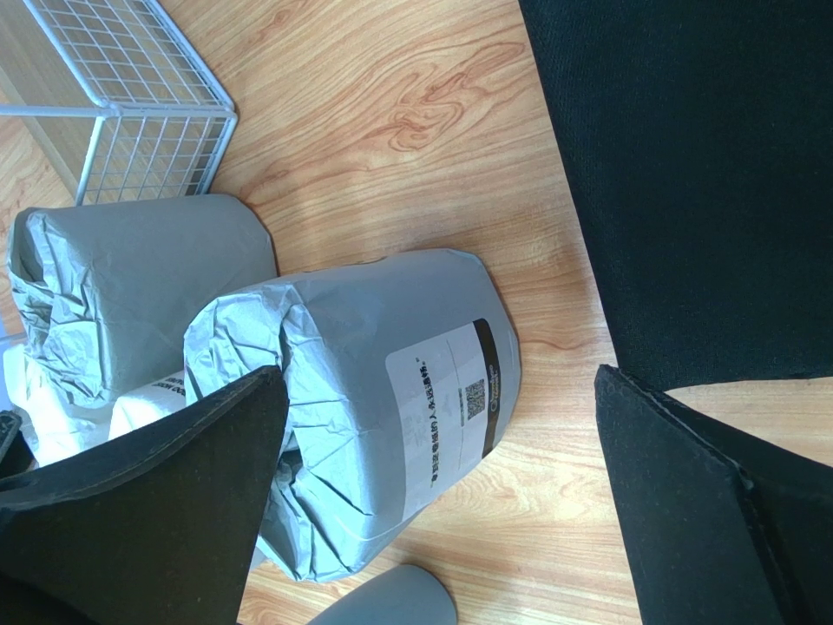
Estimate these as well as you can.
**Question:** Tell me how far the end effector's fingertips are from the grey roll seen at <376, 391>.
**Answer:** 4.5 centimeters

